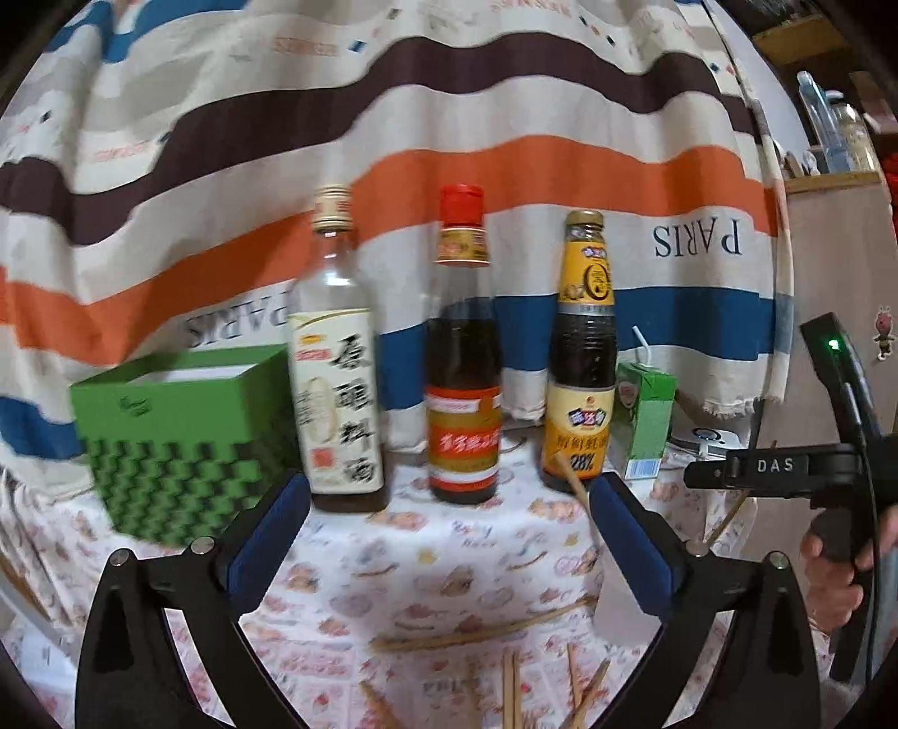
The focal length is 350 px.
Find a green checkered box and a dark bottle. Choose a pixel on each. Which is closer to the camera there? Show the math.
Green checkered box: pixel (185, 436), depth ≈ 16.7 cm
Dark bottle: pixel (463, 355), depth ≈ 25.5 cm
Comparison: 16.7 < 25.5
Answer: green checkered box
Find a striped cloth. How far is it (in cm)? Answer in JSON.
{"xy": [353, 92], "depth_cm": 24.3}
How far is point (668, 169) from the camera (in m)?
0.267
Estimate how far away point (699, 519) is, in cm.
29.8
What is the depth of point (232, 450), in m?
0.176
